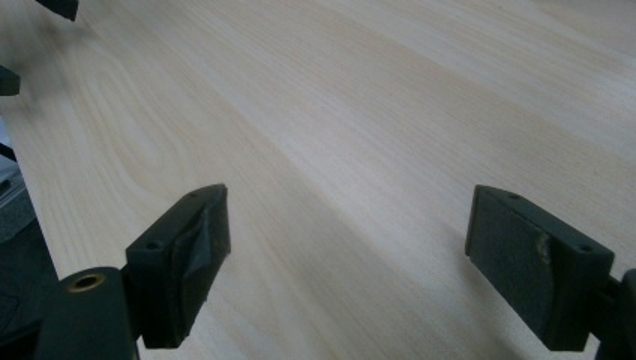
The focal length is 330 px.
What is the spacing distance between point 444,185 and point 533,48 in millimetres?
79

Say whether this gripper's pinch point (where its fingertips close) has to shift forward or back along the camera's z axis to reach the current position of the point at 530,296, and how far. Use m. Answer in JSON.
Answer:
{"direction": "back", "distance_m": 0.040}

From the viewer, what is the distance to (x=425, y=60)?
0.512 feet

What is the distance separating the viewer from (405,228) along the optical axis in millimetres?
122

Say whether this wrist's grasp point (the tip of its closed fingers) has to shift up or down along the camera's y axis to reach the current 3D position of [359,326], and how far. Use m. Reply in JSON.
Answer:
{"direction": "down", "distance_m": 0.043}

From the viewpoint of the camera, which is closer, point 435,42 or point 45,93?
point 435,42

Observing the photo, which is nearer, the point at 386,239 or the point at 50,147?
the point at 386,239

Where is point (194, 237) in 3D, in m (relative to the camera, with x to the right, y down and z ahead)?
(-0.028, 0.013, 0.074)

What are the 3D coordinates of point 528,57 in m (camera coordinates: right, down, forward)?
(0.094, -0.054, 0.144)

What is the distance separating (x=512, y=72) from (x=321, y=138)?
0.290 feet

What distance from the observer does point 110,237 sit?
0.494 feet

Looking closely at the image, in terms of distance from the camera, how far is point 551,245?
6.7 cm

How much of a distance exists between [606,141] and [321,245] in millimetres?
113

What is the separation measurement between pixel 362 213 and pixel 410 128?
44 millimetres

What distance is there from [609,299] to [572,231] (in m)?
0.014

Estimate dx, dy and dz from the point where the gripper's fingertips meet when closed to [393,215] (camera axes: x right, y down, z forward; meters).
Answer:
(0.021, 0.007, 0.013)

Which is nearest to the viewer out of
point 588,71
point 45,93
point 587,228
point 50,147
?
point 587,228

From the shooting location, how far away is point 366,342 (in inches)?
4.25

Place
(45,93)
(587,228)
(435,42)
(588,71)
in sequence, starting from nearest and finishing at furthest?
(587,228) < (588,71) < (435,42) < (45,93)

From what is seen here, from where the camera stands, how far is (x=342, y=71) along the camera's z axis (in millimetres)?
165

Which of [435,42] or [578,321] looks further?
[435,42]

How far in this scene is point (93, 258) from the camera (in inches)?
5.81

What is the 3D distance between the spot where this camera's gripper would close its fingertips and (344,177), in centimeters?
2.6

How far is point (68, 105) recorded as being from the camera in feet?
0.671

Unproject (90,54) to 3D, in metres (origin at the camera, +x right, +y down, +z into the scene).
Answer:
(-0.158, -0.087, 0.225)

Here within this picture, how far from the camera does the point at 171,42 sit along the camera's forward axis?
0.210 metres

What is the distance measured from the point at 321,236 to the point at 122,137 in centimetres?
13.0
